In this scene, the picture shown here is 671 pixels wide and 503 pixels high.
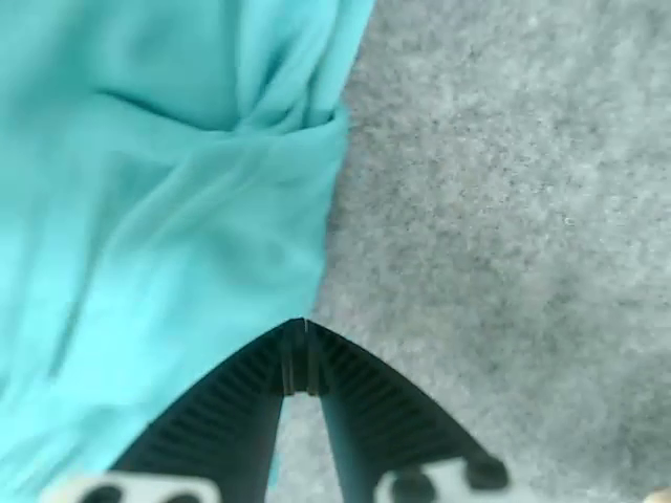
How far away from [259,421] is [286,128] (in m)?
0.076

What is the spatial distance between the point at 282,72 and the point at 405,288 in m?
0.083

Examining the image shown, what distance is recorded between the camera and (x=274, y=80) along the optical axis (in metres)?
0.128

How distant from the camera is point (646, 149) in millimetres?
147

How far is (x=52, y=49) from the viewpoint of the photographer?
12.6 cm

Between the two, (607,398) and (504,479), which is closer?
(504,479)

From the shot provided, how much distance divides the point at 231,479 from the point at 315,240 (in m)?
0.079

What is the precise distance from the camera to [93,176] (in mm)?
133

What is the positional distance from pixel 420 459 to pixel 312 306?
9.2 centimetres

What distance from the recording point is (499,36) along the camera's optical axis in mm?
132

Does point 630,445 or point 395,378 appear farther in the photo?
point 630,445

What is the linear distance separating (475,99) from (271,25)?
6.2 centimetres

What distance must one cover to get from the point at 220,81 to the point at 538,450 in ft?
0.624

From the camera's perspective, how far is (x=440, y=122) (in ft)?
0.466

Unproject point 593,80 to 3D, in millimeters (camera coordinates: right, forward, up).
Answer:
(76, 138, 50)

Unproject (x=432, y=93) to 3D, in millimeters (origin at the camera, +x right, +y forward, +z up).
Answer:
(29, 138, 46)

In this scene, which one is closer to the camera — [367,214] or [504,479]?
[504,479]

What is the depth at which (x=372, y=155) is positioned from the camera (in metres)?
0.146

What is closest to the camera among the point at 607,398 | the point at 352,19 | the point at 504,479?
the point at 504,479

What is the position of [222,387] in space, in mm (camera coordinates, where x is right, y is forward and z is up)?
(-24, 103, -29)

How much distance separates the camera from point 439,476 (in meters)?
0.075

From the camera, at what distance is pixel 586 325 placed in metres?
0.175

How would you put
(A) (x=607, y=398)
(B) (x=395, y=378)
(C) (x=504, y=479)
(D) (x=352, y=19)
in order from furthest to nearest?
(A) (x=607, y=398) → (D) (x=352, y=19) → (B) (x=395, y=378) → (C) (x=504, y=479)
